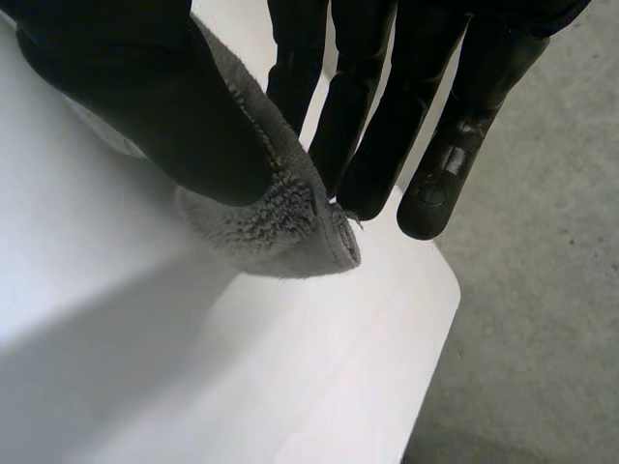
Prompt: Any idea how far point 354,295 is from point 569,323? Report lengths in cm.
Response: 46.7 centimeters

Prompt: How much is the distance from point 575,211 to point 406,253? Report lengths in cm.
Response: 28.7 centimeters

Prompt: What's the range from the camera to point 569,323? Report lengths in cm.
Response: 68.9 centimeters

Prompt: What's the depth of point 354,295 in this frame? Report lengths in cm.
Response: 49.7 centimeters

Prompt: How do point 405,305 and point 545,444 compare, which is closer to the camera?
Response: Point 405,305

